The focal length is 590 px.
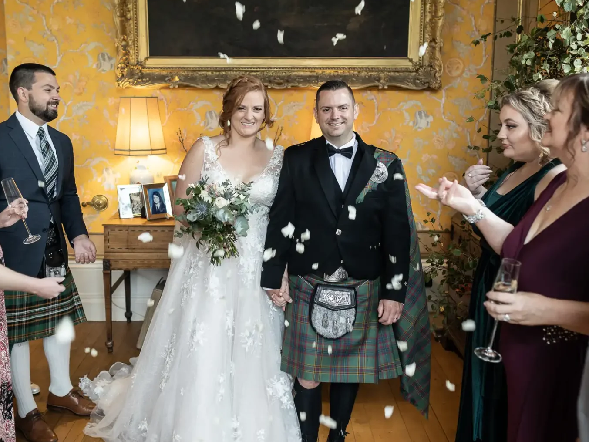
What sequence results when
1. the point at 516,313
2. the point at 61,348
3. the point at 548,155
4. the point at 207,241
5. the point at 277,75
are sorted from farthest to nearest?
the point at 277,75 → the point at 61,348 → the point at 207,241 → the point at 548,155 → the point at 516,313

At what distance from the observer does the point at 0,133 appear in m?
2.71

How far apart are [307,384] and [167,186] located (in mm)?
2028

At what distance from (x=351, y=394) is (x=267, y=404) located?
36 centimetres

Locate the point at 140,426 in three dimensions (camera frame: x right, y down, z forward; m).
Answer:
(-0.70, 0.93, 2.65)

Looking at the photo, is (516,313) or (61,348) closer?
(516,313)

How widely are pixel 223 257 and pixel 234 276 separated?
133mm

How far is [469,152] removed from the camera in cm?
424

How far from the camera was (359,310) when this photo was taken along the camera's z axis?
2.39m

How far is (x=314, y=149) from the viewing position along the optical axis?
7.86ft

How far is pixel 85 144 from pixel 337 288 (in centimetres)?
265

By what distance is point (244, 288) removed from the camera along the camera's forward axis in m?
2.51

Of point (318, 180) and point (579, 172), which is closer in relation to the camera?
point (579, 172)

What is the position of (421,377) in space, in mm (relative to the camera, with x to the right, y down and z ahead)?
(545, 676, 2553)

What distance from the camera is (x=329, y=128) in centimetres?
233

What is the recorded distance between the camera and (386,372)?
2.44 metres

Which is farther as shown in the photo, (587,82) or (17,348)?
(17,348)

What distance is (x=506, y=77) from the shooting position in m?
3.57

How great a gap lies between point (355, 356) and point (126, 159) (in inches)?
99.9

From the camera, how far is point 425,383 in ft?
8.40

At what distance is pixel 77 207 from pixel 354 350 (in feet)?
5.44

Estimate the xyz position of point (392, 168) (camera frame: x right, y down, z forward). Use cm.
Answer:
(39, -21, 237)

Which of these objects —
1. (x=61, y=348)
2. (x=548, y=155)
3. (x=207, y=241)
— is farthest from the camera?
(x=61, y=348)
